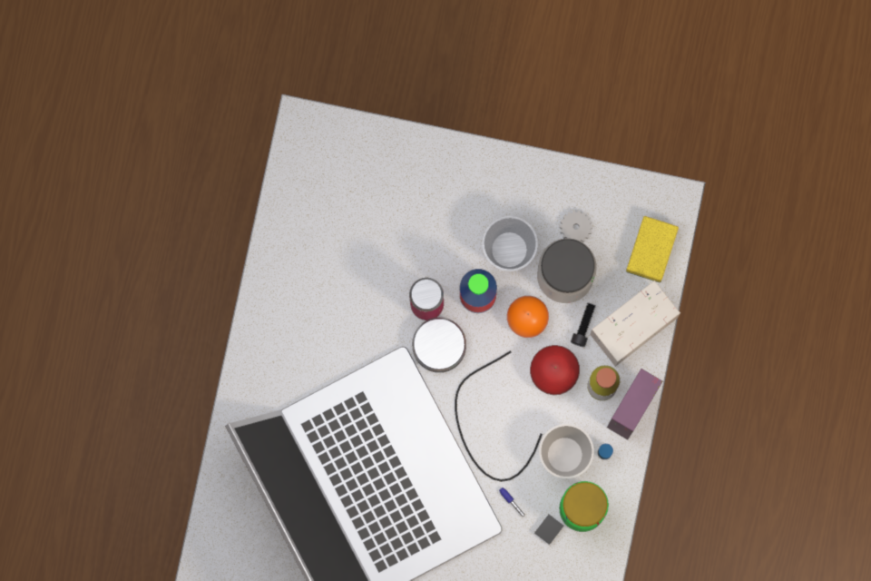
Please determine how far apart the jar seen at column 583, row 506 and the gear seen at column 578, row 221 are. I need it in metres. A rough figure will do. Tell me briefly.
0.5 metres or so.
